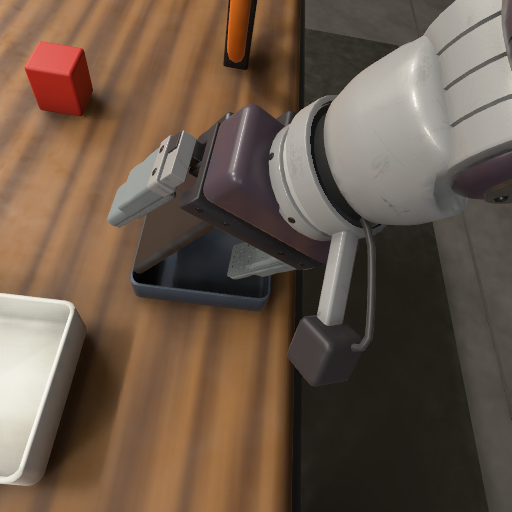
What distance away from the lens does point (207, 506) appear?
0.32 metres

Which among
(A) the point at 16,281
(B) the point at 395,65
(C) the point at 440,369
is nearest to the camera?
(B) the point at 395,65

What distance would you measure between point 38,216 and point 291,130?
0.34 metres

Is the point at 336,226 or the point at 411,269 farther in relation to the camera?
the point at 411,269

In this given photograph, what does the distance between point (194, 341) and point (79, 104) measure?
0.32 metres

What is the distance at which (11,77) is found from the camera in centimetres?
52.1

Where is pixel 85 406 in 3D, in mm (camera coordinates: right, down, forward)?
(-141, 124, 340)

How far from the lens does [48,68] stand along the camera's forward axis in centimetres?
45.2

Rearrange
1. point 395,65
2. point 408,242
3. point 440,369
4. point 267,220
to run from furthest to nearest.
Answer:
1. point 408,242
2. point 440,369
3. point 267,220
4. point 395,65

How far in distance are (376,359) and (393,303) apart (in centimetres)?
21.9

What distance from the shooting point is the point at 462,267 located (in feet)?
5.07

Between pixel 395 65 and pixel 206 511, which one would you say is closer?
pixel 395 65

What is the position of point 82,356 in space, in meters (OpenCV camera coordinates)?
(-0.152, 0.088, 0.360)

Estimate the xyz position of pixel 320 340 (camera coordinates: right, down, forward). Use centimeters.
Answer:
(2.7, 3.6, 17.5)

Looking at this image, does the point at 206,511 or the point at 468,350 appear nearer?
the point at 206,511

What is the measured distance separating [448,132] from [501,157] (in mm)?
19

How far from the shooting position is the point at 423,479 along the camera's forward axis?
1.14 metres

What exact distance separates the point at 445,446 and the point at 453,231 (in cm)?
81.6

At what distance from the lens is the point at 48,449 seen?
0.31m

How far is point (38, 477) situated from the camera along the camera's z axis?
11.80 inches

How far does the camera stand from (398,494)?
1111 millimetres

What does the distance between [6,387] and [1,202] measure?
19.6 centimetres

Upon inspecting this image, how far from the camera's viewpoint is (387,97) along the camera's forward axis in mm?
145
